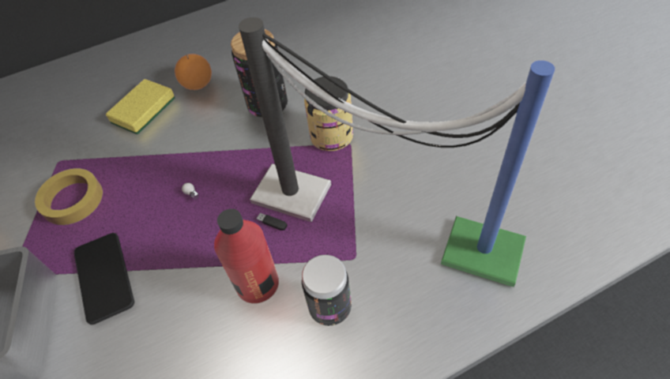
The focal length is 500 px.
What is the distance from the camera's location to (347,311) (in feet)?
2.283

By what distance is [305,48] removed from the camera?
42.88 inches

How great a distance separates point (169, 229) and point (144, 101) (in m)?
0.303

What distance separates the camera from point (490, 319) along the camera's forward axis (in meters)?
0.698

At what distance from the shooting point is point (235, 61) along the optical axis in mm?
877

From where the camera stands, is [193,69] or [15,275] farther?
[193,69]

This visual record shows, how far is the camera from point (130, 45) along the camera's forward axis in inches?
44.98

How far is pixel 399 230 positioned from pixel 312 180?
0.559ft

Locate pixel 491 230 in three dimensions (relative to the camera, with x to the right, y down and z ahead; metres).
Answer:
(0.216, 0.057, 0.691)

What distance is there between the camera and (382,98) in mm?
979

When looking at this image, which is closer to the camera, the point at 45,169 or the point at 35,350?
the point at 35,350

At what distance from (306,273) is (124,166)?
0.467m

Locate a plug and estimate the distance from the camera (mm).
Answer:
(272, 222), 809 mm

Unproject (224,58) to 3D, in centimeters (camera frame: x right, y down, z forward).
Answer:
(-23.9, -28.4, 108.8)

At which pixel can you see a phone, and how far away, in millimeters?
(103, 279), 771 millimeters

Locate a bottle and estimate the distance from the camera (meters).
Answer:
(246,257), 0.638 meters

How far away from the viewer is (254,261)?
65.1 cm

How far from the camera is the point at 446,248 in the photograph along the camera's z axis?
0.753 metres

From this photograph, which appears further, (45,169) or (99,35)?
(99,35)

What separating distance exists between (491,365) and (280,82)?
0.892 metres
